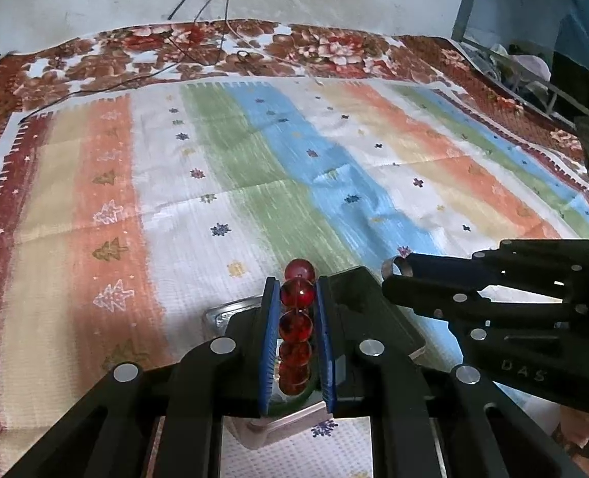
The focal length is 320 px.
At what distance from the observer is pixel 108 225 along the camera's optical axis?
1.075ft

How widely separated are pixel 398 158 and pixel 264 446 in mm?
494

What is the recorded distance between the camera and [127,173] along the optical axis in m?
0.396

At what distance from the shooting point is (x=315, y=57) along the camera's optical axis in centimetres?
90.1

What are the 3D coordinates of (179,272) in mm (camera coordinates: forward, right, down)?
(304, -117, 36)

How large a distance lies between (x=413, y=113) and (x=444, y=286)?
0.716 metres

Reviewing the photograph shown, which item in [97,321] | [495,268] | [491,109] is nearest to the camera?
[495,268]

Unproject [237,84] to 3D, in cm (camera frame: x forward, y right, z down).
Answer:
(67.6, -13.6, -36.5)

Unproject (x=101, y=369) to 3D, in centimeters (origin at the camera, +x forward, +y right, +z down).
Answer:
(21.0, -16.0, 11.3)

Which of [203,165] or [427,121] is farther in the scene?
[427,121]

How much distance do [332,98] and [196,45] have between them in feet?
1.609

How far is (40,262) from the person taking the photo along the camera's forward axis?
0.885 feet

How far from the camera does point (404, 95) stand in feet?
2.708

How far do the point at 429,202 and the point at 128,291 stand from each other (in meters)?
0.428

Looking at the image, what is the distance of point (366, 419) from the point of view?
0.742ft

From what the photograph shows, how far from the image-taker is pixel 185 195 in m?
0.387

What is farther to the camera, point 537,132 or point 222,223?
point 537,132

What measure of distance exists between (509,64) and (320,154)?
139.3cm

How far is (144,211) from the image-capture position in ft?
1.164

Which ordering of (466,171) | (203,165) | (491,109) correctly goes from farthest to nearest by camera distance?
(491,109)
(466,171)
(203,165)

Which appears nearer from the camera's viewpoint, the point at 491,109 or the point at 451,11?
the point at 491,109

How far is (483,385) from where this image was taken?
0.199 feet

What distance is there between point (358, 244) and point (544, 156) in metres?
0.764
